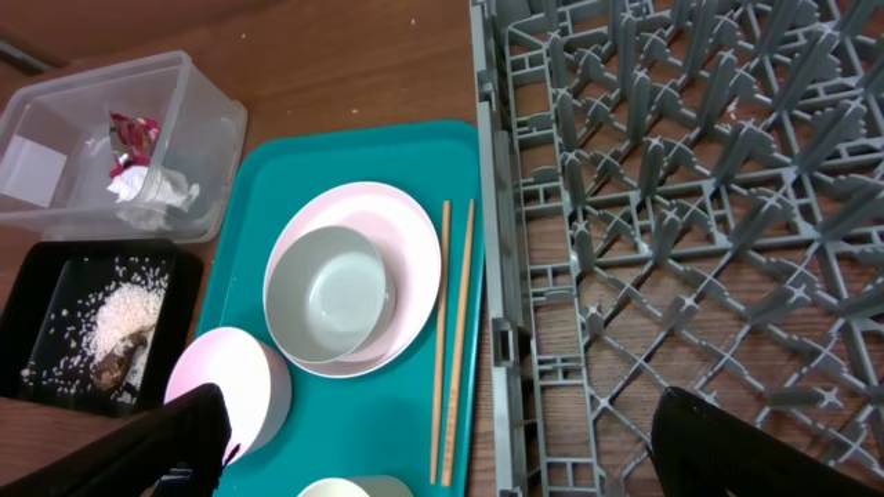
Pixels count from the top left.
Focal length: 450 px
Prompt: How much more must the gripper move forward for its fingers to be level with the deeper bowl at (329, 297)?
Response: around 29.7 centimetres

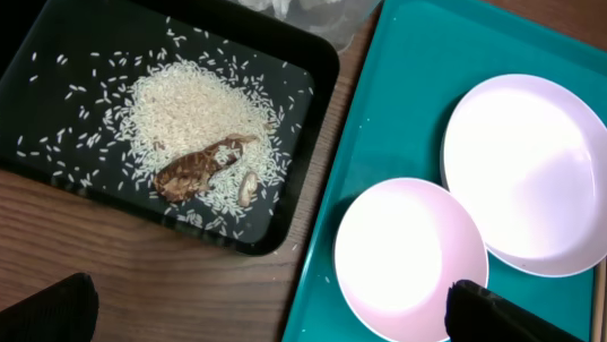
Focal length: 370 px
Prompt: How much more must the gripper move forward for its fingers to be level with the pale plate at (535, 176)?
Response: around 23.5 centimetres

